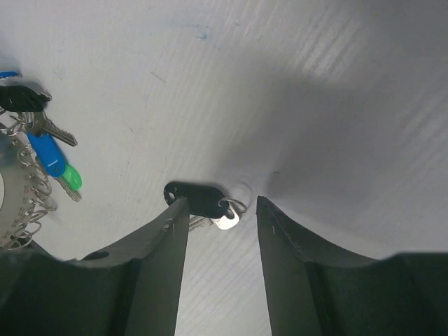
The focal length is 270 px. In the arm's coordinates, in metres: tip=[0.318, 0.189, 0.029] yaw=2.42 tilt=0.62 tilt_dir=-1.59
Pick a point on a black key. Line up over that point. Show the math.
Black key: pixel (197, 198)
Spot straight below the gripper: (234, 190)
Error right in the image: about -0.025 m
Error up in the image: about -0.010 m
Image right, in the arm's axes = (cos(yaw), sin(yaw)) = (cos(2.42), sin(2.42)) = (-0.751, 0.661)
Image up, in the arm's axes = (-sin(yaw), cos(yaw)) = (-0.661, -0.751)
Move = error right * image right + error up * image up = -0.025 * (-0.751, 0.661) + (-0.010) * (-0.661, -0.751) = (0.025, -0.009) m
Goal = tip + move = (0.318, 0.189) + (0.025, -0.009) = (0.343, 0.180) m
Length of the move = sqrt(0.025^2 + (-0.009)^2) = 0.027 m
Lined up before the move (within 0.02 m)? 0.027 >= 0.02, so no
